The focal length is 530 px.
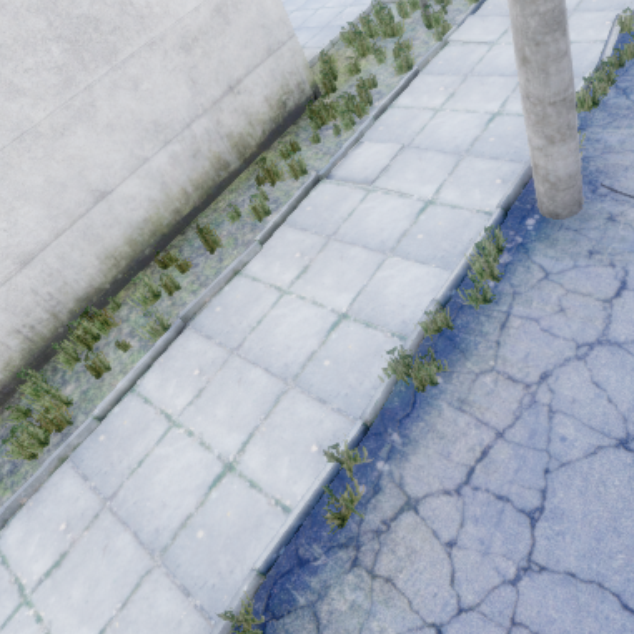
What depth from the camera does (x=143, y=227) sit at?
8.28 metres

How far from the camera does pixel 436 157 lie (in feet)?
24.1

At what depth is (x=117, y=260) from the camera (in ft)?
26.8

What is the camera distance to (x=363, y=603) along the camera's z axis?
174 inches

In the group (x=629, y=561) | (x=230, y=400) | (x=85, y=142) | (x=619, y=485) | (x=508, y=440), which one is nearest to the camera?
(x=629, y=561)

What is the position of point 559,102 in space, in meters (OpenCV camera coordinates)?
(2.32, -2.05, 4.72)

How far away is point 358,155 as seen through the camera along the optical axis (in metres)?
8.14

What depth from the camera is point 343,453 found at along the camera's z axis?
495cm

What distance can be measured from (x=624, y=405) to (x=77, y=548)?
5.34 metres

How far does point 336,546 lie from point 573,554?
1.84 metres

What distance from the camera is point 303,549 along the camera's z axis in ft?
16.0

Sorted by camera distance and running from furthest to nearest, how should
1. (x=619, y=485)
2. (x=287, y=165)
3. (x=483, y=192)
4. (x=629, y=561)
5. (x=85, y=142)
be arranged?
(x=287, y=165) → (x=85, y=142) → (x=483, y=192) → (x=619, y=485) → (x=629, y=561)

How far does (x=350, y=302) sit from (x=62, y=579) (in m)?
3.95

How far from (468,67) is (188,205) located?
5.32 metres

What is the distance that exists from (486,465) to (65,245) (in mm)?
6146

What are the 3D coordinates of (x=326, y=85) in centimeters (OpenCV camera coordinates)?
(20, -448, 973)

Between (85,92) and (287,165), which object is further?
(287,165)

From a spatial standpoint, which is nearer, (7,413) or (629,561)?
(629,561)

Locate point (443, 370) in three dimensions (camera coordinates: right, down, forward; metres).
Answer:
(1.25, 0.49, 5.28)

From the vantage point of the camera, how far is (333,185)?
7.94m

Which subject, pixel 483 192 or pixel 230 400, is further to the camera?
pixel 483 192

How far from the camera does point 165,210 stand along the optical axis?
8.43 metres

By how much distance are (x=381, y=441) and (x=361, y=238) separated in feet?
9.31
